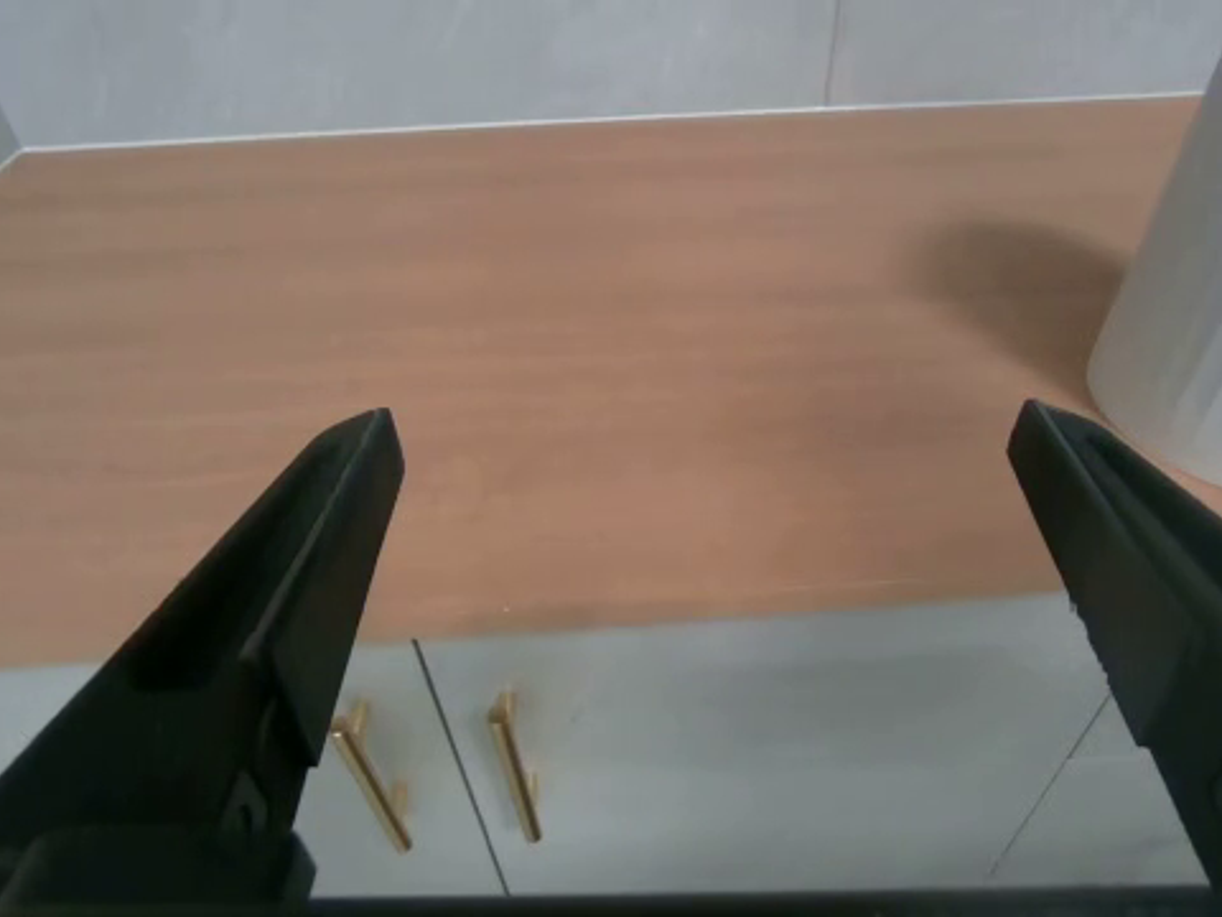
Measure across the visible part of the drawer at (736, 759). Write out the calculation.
True size: about 38.2 cm
Edge pixels: (468, 780), (1078, 734)
Apparent size = sqrt((1078 - 468)^2 + (780 - 734)^2) = 612 px
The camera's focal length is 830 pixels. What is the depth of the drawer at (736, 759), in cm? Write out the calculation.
Distance = focal length * true size / apparent size = 830 * 38.2 / 612 = 51.8 cm
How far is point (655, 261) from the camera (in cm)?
60.2
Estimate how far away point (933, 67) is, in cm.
80.9
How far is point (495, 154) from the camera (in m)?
0.766
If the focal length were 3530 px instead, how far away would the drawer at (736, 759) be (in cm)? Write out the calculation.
Distance = focal length * true size / apparent size = 3530 * 38.2 / 612 = 220.3 cm
